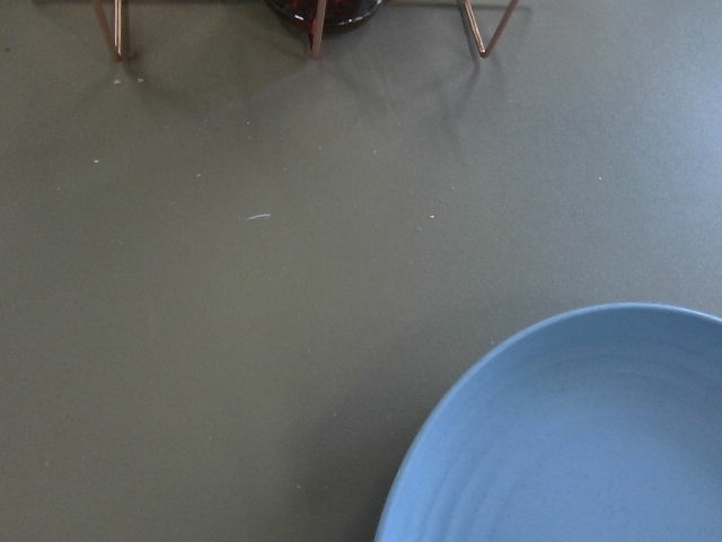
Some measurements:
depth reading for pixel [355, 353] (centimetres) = 21
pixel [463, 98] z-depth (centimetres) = 26
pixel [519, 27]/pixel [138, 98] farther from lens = pixel [519, 27]
